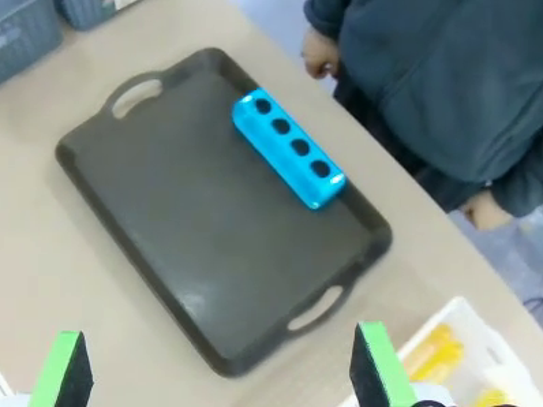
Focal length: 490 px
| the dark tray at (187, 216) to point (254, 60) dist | 27.1 cm |
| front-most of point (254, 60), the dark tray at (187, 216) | The dark tray at (187, 216) |
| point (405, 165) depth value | 84.1 cm |
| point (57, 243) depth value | 59.9 cm |
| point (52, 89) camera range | 68.1 cm |
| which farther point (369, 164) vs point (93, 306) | Point (369, 164) |
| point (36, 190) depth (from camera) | 62.2 cm |
